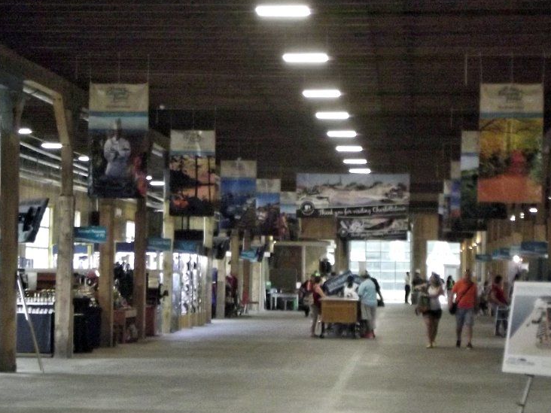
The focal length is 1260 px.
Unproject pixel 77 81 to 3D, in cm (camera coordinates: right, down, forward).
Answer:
(-358, -226, 2278)

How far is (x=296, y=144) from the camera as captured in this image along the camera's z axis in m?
32.7

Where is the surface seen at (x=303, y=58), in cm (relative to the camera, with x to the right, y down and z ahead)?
(43, -227, 1942)

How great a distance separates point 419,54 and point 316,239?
37640 millimetres

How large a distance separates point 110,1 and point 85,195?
28.1 m

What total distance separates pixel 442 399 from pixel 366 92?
8980mm

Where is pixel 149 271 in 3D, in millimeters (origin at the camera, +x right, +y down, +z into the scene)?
(-3175, 1629, 31674)

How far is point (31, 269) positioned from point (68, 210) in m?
3.17

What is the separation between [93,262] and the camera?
1459 inches

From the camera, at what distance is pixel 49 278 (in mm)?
24470

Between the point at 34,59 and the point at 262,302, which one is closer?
the point at 34,59

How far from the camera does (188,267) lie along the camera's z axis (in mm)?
34186

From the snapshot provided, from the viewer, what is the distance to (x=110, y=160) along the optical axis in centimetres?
1976

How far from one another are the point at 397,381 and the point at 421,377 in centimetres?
81

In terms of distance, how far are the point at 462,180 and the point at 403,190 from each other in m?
11.2

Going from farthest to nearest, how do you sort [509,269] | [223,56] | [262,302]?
[262,302]
[509,269]
[223,56]

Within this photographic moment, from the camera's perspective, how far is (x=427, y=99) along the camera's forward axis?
24.5 meters

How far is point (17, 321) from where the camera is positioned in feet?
74.7

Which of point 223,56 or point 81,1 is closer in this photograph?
point 81,1

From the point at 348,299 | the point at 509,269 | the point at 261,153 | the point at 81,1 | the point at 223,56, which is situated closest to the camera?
the point at 81,1

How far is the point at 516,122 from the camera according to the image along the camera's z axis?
17.9 metres

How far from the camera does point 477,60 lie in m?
20.3
